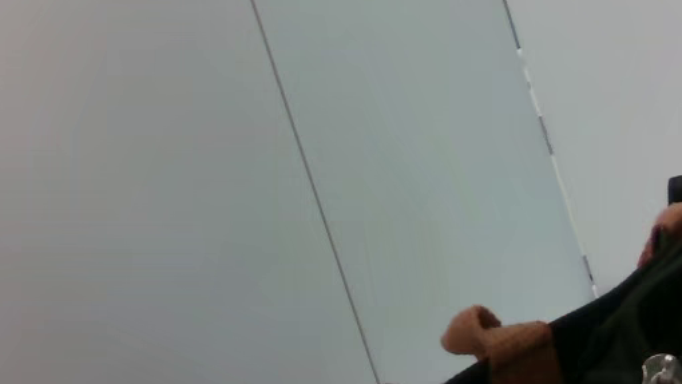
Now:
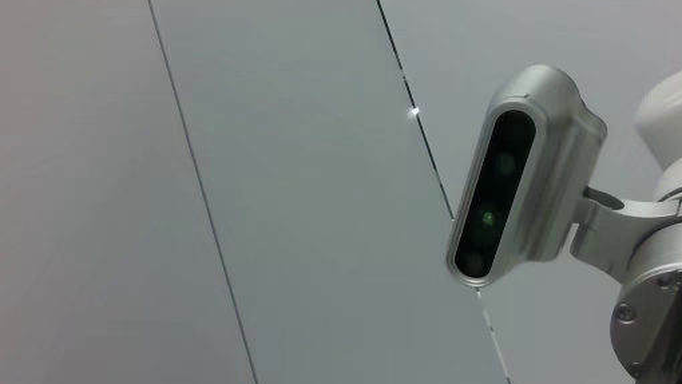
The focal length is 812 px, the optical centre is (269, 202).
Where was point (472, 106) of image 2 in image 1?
out of view
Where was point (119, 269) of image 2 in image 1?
[146, 3]
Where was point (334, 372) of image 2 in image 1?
[369, 111]
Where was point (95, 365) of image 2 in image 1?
[132, 100]
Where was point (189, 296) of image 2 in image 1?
[220, 32]
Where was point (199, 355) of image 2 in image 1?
[234, 92]
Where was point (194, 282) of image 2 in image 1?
[224, 18]
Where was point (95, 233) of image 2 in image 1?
out of view
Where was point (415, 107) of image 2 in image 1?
out of view
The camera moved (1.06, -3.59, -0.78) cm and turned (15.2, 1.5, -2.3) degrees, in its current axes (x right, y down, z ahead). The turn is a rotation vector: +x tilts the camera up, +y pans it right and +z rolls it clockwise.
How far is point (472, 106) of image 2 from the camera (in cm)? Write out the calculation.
Same point in image 1: out of view, so can't triangulate
Estimated depth ≈ 80.1 cm
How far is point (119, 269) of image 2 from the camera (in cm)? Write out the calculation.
Same point in image 1: (146, 3)
Lens distortion: small
Without the rotation = (146, 3) rotated by (-15.2, -1.5, 2.3) degrees = (132, 217)
Disparity in y = 217 - 269 = -52 px
Pixels from centre = 217 - 202 = 15 px
Depth = (focal length · move down - pixels from centre · move ahead) / disparity = (812 · (-3.59) - 15 · (-0.78)) / (-52) = (-2915.08 - (-11.7)) / (-52) = -2903.38 / (-52) = 55.8 cm
